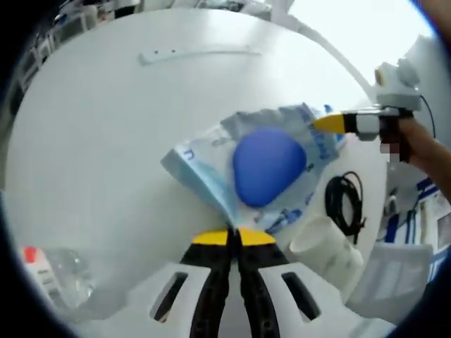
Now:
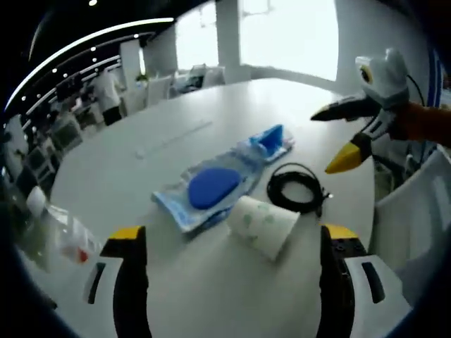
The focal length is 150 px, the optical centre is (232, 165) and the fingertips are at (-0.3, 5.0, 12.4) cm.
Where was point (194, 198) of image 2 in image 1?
[242, 184]
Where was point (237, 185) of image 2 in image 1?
[300, 174]
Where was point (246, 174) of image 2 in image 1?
[313, 160]
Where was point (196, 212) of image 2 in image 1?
[246, 211]
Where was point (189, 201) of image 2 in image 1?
[233, 185]
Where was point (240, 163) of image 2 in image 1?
[310, 137]
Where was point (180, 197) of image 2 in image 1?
[220, 171]
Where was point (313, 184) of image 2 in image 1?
[356, 203]
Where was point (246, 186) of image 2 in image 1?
[312, 182]
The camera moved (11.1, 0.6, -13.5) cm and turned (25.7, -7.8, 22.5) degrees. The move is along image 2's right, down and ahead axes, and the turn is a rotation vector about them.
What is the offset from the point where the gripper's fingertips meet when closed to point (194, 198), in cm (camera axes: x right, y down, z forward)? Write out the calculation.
Same point in image 1: (242, 184)
Lens distortion: small
Without the rotation = (242, 184) rotated by (-25.7, 7.8, -22.5) degrees = (289, 250)
Disparity in x = 289 - 194 = 95 px
Pixels from centre = 289 - 232 = 57 px
Depth = (focal length * move right - pixels from centre * move ahead) / disparity = (150 * 11.1 - 57 * (-13.5)) / 95 = (1665 - (-769.5)) / 95 = 2434.5 / 95 = 25.6 cm
Right of the camera ≈ -6.7 cm
Down from the camera ≈ 5.9 cm
From the fingertips = (right, down, depth) - fingertips = (-6.7, 5.9, 25.6) - (-0.3, 5.0, 12.4) = (-6.4, 0.9, 13.2) cm
Between the fingers? no
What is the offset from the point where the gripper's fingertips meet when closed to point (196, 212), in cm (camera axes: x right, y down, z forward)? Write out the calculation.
Same point in image 1: (246, 211)
Lens distortion: small
Without the rotation = (246, 211) rotated by (-25.7, 7.8, -22.5) degrees = (312, 287)
Disparity in x = 312 - 196 = 116 px
Pixels from centre = 312 - 232 = 80 px
Depth = (focal length * move right - pixels from centre * move ahead) / disparity = (150 * 11.1 - 80 * (-13.5)) / 116 = (1665 - (-1080)) / 116 = 2745 / 116 = 23.7 cm
Right of the camera ≈ -5.8 cm
Down from the camera ≈ 7.7 cm
From the fingertips = (right, down, depth) - fingertips = (-5.8, 7.7, 23.7) - (-0.3, 5.0, 12.4) = (-5.5, 2.7, 11.3) cm
Between the fingers? no
